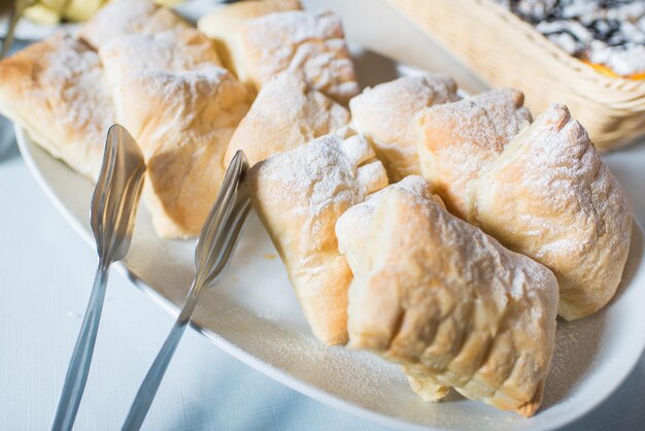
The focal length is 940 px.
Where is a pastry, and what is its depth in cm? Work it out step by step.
Position in the image: (447, 300)
Opposite edges: (348, 209), (542, 387)
Size in the image = √((542 − 348)² + (387 − 209)²) = 263 px
Physical size ≈ 9.5 cm
Depth = focal length × physical size ÷ size in the image = 940 × 9.5 ÷ 263 = 34.0 cm
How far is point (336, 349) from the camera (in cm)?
38.9
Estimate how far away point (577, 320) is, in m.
0.396
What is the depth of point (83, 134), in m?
0.444
